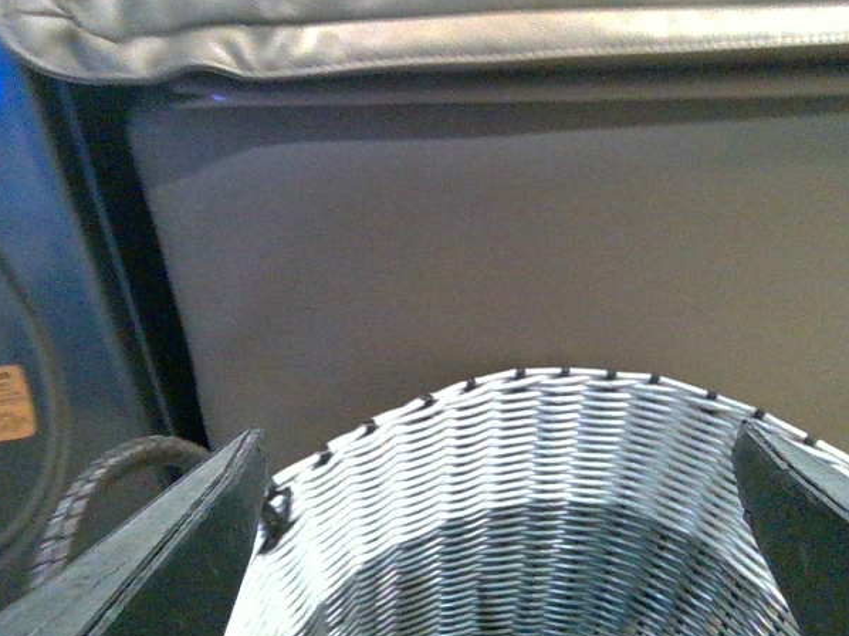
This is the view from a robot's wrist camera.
Operator: Of the gripper's left or right sides in the wrist camera view, which one has the orange sticker at pixel column 10, row 409?
Robot: left
Operator: If the photo were rotated 180 degrees, which side would the orange sticker at pixel column 10, row 409 end up on, right or left?
Robot: right
